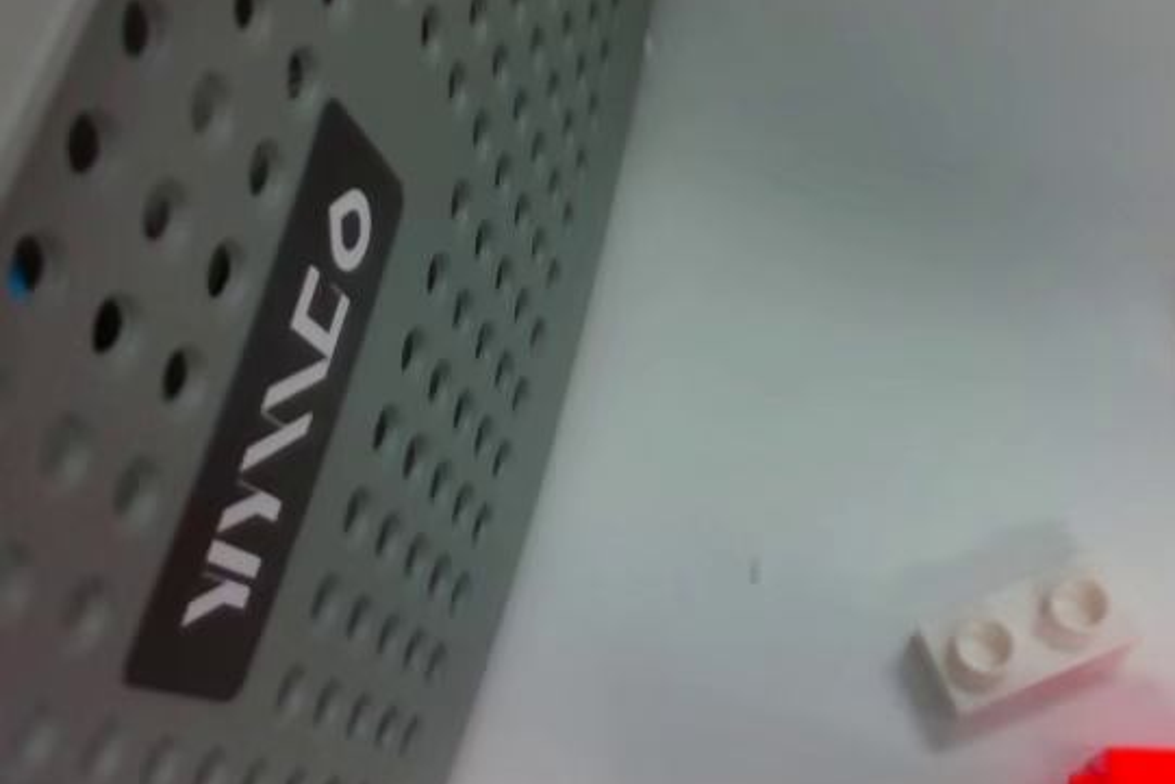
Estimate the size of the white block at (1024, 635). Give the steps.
Physical span ≈ 3.0 cm
Endpoints: (934, 675), (1115, 597)
Span in the image = √((1115 − 934)² + (675 − 597)²) = 197 px
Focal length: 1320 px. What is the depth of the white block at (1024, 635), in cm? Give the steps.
Depth = focal length × physical span / span in the image = 1320 × 3.0 / 197 = 20.1 cm
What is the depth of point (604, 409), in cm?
23.6
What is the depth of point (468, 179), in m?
0.164
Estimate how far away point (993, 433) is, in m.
0.226
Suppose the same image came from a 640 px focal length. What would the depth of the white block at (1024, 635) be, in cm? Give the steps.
Depth = focal length × physical span / span in the image = 640 × 3.0 / 197 = 9.7 cm
